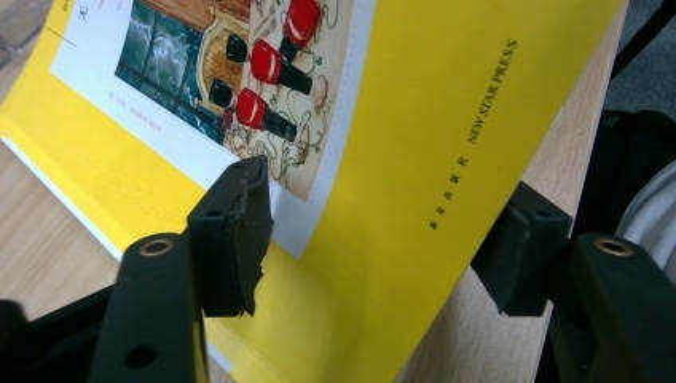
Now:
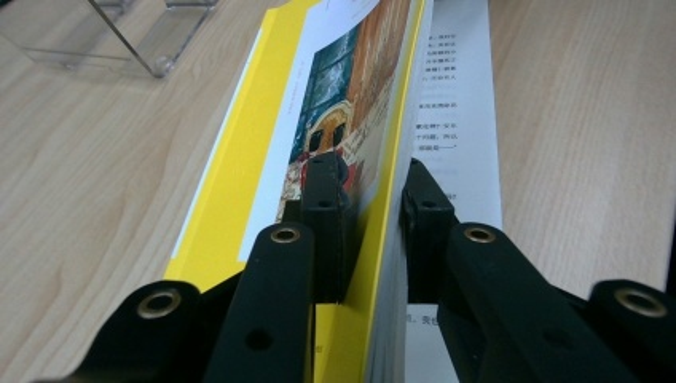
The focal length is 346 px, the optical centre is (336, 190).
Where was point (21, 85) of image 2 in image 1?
out of view
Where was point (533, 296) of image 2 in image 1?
on the gripper
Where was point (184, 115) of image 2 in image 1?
out of view
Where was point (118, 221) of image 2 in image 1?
out of view
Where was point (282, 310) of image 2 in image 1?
on the gripper
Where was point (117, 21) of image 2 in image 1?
out of view
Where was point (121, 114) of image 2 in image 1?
out of view
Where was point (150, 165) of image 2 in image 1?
out of view
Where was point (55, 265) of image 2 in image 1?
out of view
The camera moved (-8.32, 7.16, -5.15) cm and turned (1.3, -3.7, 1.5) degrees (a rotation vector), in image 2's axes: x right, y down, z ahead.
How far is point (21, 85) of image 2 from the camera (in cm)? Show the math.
Same point in image 1: out of view, so can't triangulate
Estimated depth ≈ 29.0 cm
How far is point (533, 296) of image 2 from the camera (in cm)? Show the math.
Same point in image 1: it moves with the camera, so can't triangulate
Estimated depth ≈ 5.8 cm
